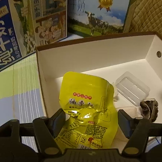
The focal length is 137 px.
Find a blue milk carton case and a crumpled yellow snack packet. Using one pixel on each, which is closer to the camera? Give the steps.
Blue milk carton case: at (22, 21), depth: about 32.1 cm
Crumpled yellow snack packet: at (85, 106), depth: about 14.2 cm
Comparison: 14.2 < 32.1
Closer to the camera: crumpled yellow snack packet
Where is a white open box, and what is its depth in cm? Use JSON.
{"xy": [149, 49], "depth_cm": 42.0}
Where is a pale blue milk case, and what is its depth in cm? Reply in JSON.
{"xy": [99, 10], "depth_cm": 40.1}
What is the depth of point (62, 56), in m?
0.32
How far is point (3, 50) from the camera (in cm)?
33.3
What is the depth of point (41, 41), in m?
0.42
